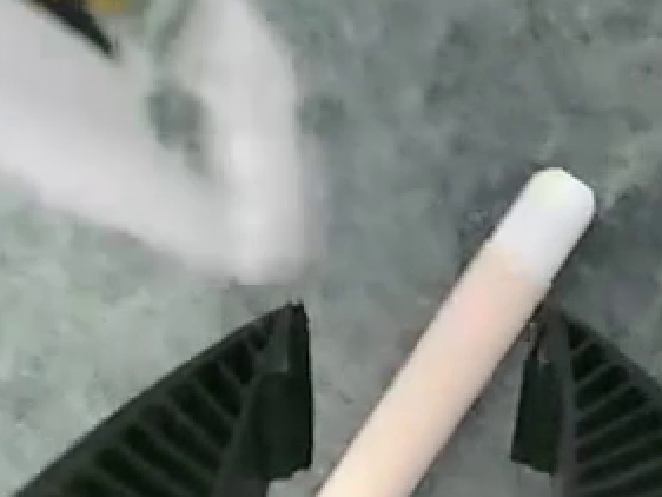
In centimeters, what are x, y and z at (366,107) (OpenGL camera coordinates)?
(0.6, 2.5, -18.5)

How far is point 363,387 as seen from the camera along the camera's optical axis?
7.19 inches

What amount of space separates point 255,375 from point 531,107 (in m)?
0.07

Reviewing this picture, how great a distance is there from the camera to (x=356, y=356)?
0.18 metres

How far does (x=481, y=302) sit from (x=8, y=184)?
108 millimetres

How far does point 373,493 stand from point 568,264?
0.05 meters

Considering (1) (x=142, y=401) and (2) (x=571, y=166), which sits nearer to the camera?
(1) (x=142, y=401)

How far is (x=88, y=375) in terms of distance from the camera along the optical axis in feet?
0.68

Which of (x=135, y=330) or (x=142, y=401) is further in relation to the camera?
(x=135, y=330)

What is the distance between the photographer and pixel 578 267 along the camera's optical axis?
168 mm

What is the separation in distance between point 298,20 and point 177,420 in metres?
0.10

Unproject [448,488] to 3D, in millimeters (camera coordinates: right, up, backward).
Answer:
(20, -40, -178)

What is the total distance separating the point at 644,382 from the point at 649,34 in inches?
2.79

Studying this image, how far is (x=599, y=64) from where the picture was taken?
0.17m

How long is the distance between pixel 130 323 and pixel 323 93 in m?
0.06

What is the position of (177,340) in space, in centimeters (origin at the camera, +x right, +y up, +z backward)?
(-2.8, -1.7, -20.0)

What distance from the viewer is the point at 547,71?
17.1 centimetres

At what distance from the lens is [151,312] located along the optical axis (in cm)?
20.3

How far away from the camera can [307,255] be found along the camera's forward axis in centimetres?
18.9

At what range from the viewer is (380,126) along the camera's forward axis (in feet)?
0.60
